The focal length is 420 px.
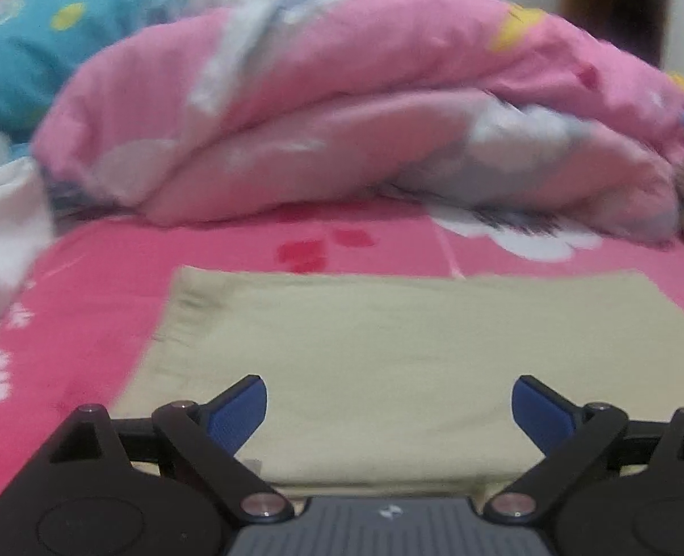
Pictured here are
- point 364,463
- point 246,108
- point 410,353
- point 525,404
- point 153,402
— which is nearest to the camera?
point 525,404

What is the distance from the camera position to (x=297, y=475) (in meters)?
0.184

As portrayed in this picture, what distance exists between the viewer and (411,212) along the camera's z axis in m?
0.525

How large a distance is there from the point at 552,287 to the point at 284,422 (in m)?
0.258

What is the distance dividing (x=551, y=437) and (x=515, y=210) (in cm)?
49.5

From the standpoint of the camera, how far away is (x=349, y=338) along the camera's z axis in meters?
0.265

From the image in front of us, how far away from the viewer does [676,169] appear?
1.757ft

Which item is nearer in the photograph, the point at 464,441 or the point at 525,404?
the point at 525,404

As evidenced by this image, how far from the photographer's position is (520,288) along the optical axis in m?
0.332

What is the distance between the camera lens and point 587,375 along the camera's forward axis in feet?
0.779

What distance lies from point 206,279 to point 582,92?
1.715ft

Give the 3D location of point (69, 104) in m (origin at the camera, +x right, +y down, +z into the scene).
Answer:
(-0.327, -0.202, 0.393)

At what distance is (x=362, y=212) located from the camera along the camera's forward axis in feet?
1.695

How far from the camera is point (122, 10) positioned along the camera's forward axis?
0.465 metres

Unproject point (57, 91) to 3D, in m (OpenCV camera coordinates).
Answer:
(-0.415, -0.261, 0.460)

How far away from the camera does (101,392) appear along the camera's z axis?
0.231 meters

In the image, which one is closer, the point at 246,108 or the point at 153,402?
the point at 153,402

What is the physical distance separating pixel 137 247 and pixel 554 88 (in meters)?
0.542

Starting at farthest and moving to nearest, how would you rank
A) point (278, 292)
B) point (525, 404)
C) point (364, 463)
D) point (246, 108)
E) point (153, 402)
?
point (246, 108) → point (278, 292) → point (153, 402) → point (364, 463) → point (525, 404)

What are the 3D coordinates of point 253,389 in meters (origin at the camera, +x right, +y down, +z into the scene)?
(-0.028, 0.034, 0.127)

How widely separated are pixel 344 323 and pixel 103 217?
36.5 centimetres

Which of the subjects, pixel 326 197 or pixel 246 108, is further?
pixel 326 197

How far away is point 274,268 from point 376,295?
0.408 feet
